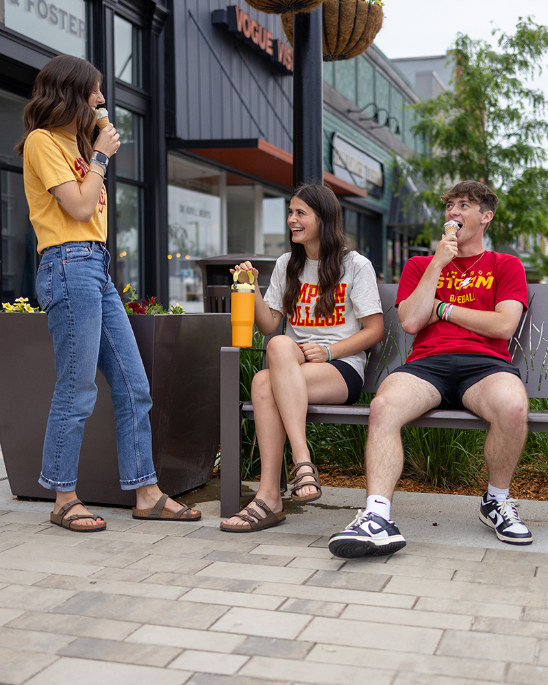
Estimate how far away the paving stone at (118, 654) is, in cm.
208.8
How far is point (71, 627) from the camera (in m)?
2.275
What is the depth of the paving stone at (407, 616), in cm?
231.2
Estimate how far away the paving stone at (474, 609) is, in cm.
238.7
